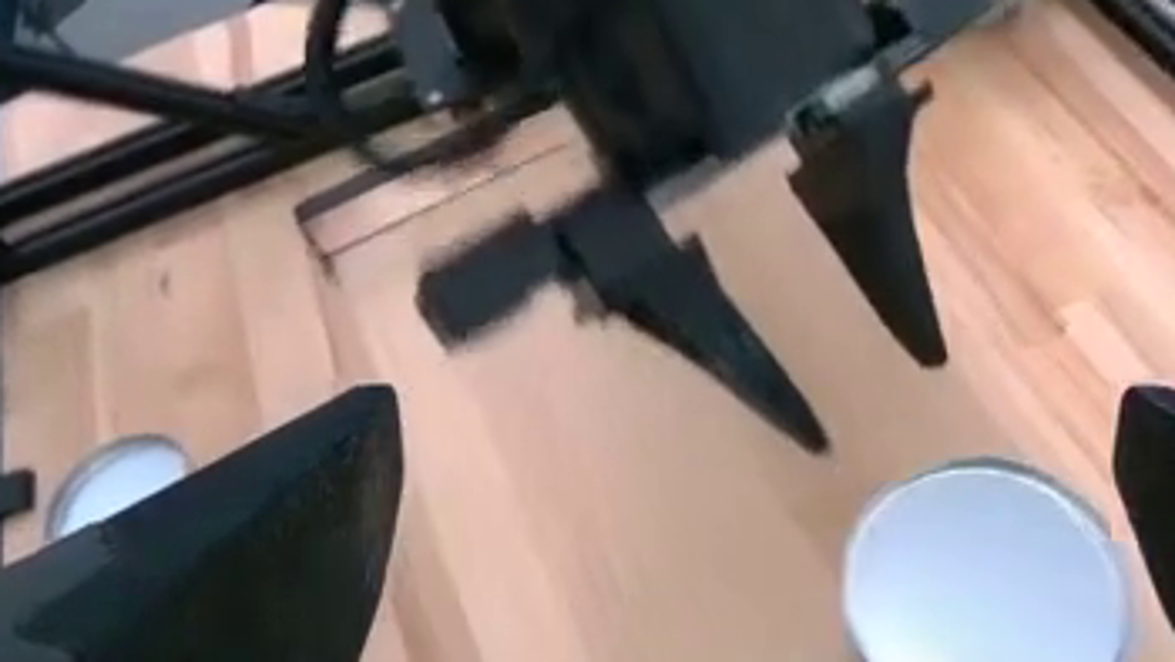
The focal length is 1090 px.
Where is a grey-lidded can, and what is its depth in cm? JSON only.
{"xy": [985, 566], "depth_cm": 25.5}
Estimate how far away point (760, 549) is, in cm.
36.7
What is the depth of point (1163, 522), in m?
0.099
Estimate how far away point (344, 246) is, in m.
0.477
